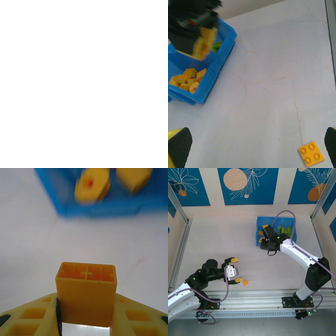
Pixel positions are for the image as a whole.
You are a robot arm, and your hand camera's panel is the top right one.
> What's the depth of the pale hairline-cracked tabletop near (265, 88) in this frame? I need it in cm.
36.5 cm
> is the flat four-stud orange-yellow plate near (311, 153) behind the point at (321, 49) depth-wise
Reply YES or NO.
NO
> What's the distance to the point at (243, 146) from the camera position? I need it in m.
0.299 m
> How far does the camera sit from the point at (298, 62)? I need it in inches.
14.4 in
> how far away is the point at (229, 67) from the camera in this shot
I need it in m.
0.481 m
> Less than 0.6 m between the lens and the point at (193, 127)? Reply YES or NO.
YES
